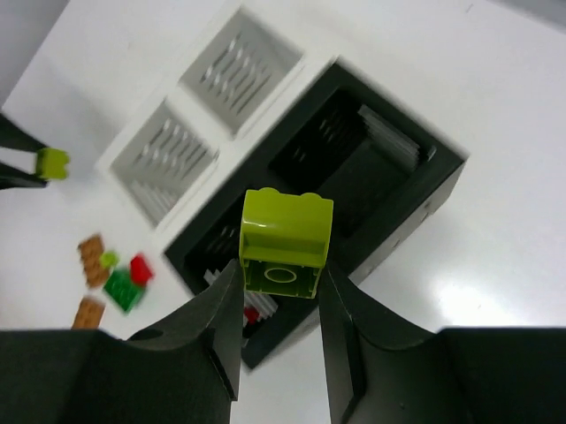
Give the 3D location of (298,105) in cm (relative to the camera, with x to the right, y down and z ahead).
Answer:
(0.6, -7.6, 23.8)

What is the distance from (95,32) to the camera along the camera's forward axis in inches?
19.84

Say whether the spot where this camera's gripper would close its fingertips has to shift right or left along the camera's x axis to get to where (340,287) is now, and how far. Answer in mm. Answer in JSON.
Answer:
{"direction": "right", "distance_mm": 19}

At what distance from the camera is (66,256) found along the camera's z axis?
0.465 meters

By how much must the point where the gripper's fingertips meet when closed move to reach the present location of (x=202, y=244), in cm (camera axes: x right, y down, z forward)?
(-6.1, -0.1, 10.8)

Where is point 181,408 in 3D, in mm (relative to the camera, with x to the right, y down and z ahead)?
(-19, 34, 61)

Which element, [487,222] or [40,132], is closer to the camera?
[487,222]

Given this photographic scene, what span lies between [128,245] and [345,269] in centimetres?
32.2

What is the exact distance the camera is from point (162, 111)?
0.937 ft

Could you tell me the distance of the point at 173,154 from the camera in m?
0.333

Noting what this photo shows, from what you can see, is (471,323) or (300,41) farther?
(471,323)

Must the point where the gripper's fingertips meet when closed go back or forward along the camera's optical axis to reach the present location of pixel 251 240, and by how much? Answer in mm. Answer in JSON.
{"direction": "back", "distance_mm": 23}

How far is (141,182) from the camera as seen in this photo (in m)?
0.303

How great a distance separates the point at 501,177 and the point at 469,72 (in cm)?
10.6

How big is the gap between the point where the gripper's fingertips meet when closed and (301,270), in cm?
0.9

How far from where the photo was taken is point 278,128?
241 mm

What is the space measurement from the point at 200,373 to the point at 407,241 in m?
0.289

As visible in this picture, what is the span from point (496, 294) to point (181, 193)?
0.308 metres

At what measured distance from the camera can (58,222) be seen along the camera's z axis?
0.479 meters

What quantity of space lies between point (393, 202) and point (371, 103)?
0.066 metres

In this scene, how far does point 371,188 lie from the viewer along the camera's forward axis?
32.6cm

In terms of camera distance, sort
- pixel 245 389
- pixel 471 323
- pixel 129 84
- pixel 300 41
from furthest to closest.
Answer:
1. pixel 129 84
2. pixel 245 389
3. pixel 471 323
4. pixel 300 41

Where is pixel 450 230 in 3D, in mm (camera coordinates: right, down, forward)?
(147, 13, 315)

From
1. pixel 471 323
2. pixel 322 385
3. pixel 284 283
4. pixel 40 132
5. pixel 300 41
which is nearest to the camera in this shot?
pixel 284 283

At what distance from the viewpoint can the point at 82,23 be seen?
516 mm

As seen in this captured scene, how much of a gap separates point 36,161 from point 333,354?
0.381 meters
